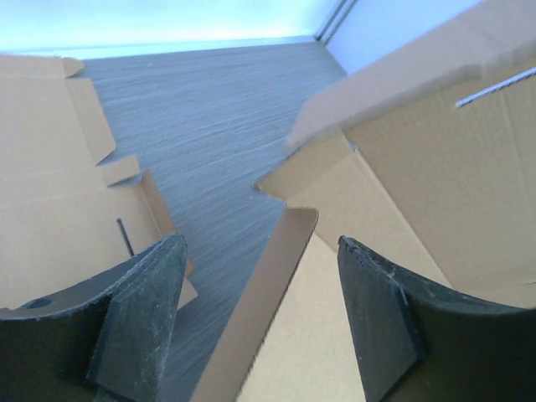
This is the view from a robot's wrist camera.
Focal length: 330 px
- If the hand keeps moving straight where it points, how far until the fingertips are level with the box at pixel 68,205? A rough figure will do. Write numbers in words.
- one hundred twenty-six millimetres
- In which direction and by how much should the end effector translate sideways to align with the box at pixel 68,205? A rough figure will do. Write numbers in words.
- left one hundred ninety-six millimetres
